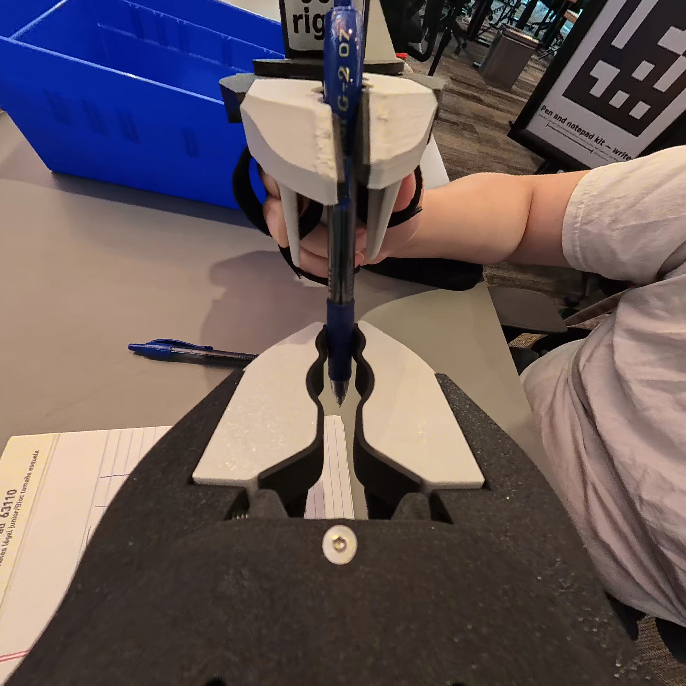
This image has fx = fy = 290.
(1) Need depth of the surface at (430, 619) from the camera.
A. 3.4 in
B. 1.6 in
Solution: B.
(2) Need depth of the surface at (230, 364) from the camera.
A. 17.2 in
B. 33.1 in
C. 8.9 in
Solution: C.
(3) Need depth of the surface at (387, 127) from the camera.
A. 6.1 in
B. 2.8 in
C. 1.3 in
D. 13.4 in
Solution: B.
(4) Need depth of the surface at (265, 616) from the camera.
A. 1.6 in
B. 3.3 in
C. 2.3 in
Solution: A.
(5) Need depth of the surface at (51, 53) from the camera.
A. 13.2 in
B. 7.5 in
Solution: B.
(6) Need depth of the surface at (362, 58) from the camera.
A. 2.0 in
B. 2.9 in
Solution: B.
